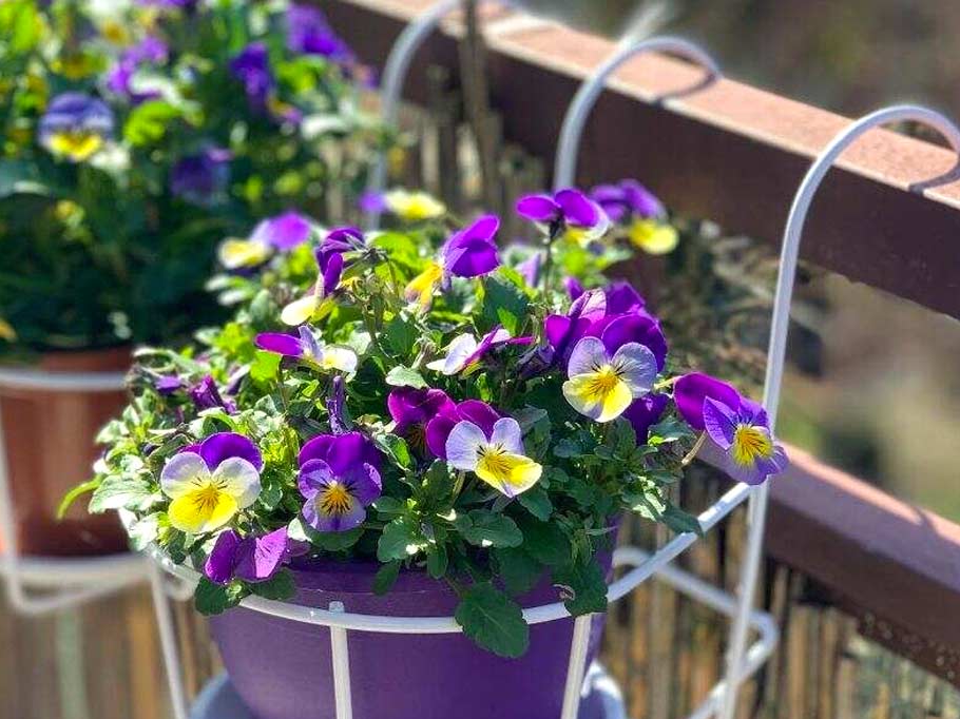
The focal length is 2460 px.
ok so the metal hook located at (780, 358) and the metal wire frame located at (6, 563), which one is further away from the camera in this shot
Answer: The metal wire frame
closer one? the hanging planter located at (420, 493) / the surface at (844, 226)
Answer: The hanging planter located at (420, 493)
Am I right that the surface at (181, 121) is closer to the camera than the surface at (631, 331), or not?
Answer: Nope
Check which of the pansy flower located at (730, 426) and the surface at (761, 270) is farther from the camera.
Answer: The surface at (761, 270)
